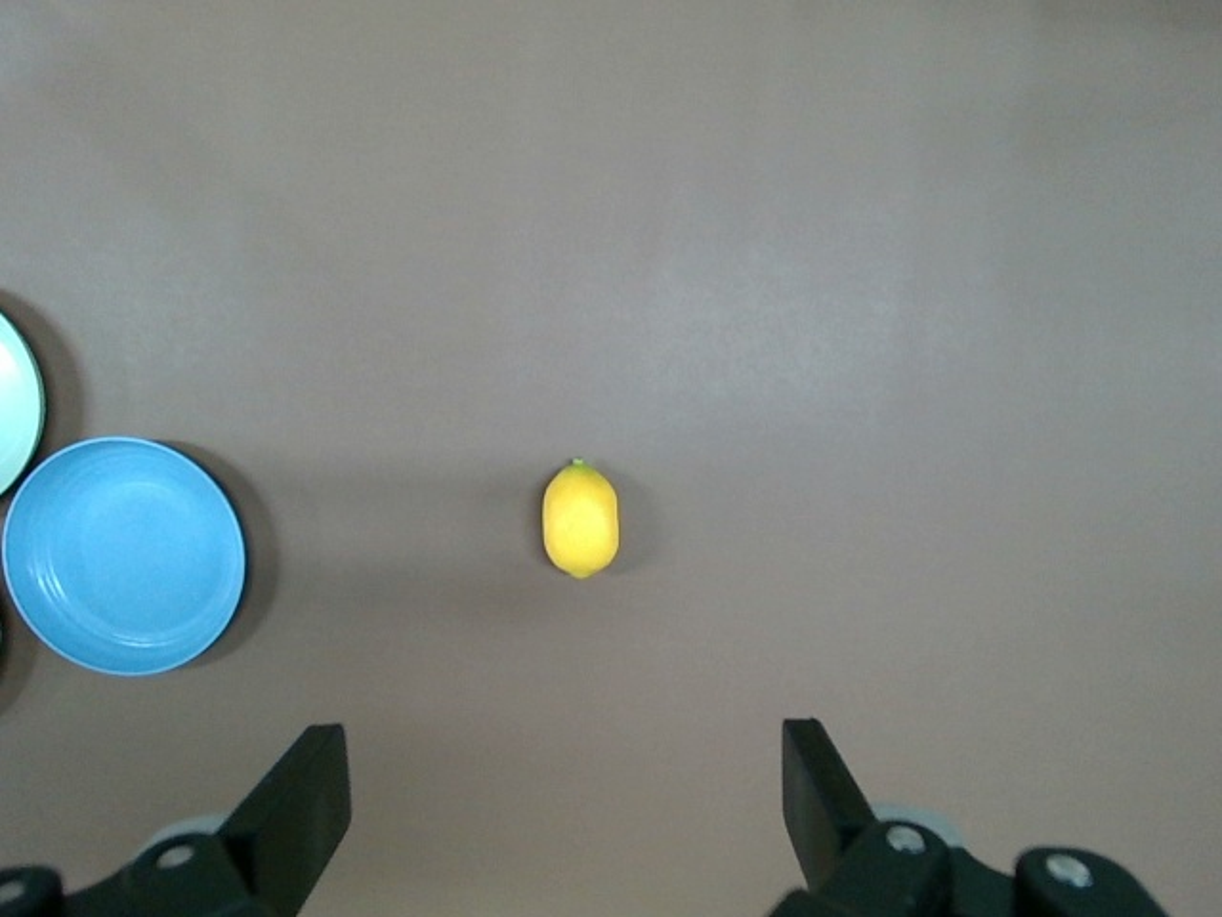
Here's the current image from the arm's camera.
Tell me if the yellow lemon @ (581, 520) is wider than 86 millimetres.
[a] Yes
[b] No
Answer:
b
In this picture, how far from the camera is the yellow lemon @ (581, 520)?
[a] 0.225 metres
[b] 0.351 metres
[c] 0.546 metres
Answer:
c
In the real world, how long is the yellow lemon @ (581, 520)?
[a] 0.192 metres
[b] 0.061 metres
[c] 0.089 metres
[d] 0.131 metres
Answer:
c
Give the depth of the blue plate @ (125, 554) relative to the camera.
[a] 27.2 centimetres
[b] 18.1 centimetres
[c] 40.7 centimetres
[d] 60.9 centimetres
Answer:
d
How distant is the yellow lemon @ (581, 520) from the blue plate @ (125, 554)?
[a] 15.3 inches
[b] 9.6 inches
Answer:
a
